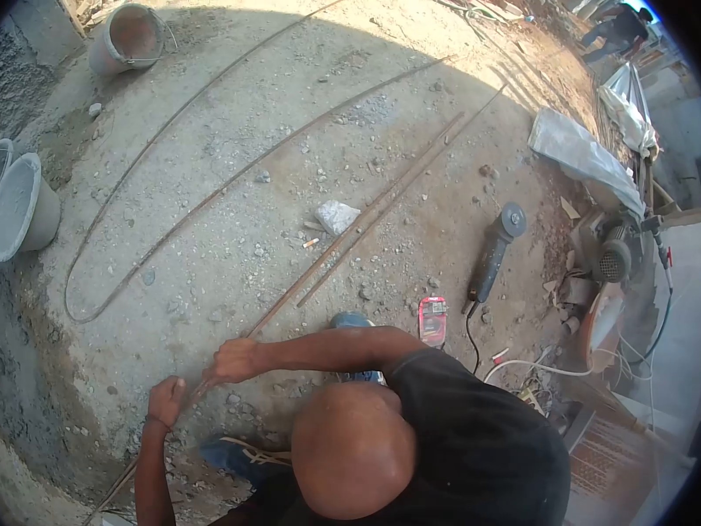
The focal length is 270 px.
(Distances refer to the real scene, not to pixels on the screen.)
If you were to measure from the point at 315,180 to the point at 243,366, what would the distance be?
1.396ft

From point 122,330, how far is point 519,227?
1.014 meters

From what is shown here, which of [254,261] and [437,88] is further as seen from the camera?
[437,88]

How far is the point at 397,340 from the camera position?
0.338 m

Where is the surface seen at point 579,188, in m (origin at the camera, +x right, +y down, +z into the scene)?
(1.007, -0.331, 0.820)

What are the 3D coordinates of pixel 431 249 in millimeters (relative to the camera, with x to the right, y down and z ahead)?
(207, -36, 666)

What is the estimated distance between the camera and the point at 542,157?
0.802m

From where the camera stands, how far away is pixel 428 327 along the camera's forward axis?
2.124ft

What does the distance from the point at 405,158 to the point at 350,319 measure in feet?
1.417

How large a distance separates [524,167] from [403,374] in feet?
2.921

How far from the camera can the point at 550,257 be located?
74.3 cm

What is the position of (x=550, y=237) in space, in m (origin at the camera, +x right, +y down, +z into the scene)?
(0.699, -0.094, 0.743)

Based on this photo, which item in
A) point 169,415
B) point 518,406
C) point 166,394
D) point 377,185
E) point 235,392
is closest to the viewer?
point 518,406

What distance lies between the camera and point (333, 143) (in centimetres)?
61.3

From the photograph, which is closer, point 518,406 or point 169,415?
point 518,406

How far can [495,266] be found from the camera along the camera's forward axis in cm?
63.1

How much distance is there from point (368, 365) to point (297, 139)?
1.712 feet

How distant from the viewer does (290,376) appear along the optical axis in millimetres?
534

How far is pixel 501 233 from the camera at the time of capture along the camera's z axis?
0.639 meters

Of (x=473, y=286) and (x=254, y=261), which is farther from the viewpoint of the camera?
(x=473, y=286)

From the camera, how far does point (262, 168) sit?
0.564 m

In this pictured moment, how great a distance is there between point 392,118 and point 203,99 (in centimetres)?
50.5

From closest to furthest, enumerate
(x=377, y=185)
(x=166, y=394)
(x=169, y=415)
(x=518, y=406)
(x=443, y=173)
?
(x=518, y=406), (x=169, y=415), (x=166, y=394), (x=377, y=185), (x=443, y=173)
